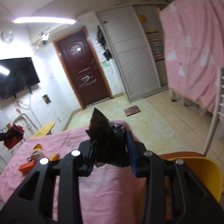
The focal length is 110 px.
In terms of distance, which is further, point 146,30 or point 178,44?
point 146,30

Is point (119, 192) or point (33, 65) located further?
point (33, 65)

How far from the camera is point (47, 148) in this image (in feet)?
1.077

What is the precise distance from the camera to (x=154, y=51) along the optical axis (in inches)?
69.86

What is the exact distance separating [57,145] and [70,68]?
99.27 inches

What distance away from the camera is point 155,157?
0.237 feet

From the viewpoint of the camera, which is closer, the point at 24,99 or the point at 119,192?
the point at 119,192

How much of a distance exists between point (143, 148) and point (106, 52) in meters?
1.999

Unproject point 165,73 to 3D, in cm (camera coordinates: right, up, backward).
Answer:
(116.2, 82.6, -198.5)

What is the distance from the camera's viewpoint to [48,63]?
208.7cm

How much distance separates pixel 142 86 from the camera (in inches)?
80.54

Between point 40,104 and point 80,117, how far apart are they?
41.61 inches

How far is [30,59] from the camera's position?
4.205ft

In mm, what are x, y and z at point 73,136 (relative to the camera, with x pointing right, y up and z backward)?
(-128, -83, -334)

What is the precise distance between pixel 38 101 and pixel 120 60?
163.3cm

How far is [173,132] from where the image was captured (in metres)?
1.083

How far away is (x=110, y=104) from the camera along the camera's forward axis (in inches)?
97.25
